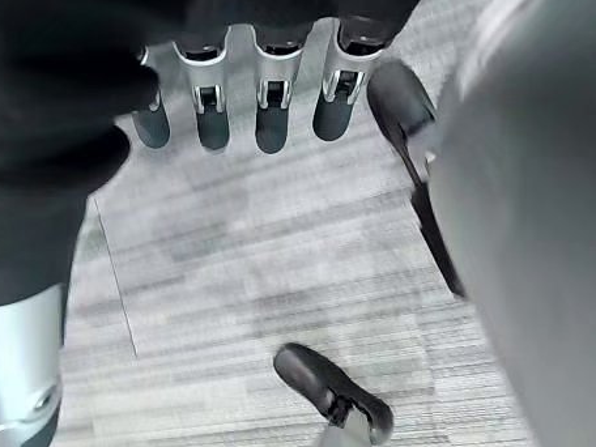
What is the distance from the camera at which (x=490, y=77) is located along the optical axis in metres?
0.160

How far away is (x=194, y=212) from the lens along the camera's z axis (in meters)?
0.615

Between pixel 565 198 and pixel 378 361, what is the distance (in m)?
0.510

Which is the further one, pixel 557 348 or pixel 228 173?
pixel 228 173

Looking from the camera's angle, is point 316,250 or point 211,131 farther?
point 316,250

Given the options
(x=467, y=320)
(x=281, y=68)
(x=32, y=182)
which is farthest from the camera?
(x=467, y=320)

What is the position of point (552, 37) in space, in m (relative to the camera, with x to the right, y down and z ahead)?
(0.076, -0.057, 0.141)

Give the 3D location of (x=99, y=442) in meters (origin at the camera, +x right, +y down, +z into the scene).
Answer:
(-0.349, 0.388, 0.675)

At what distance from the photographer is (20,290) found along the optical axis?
61mm

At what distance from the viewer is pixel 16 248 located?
54 mm

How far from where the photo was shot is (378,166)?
0.572 m

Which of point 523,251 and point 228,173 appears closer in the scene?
point 523,251

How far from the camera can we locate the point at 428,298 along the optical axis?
579 millimetres

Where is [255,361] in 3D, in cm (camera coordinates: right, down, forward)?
(-6.6, 21.3, 62.5)

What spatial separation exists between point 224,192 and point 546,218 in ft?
1.655

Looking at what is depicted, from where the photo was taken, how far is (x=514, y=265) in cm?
15.1

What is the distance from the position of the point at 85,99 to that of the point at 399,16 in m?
0.059

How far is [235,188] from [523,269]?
488 mm

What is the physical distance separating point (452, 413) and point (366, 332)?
155mm

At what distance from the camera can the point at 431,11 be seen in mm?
543

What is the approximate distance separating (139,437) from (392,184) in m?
0.578

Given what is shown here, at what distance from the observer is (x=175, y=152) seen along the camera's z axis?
0.613 meters

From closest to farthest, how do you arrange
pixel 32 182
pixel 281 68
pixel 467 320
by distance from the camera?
pixel 32 182 < pixel 281 68 < pixel 467 320
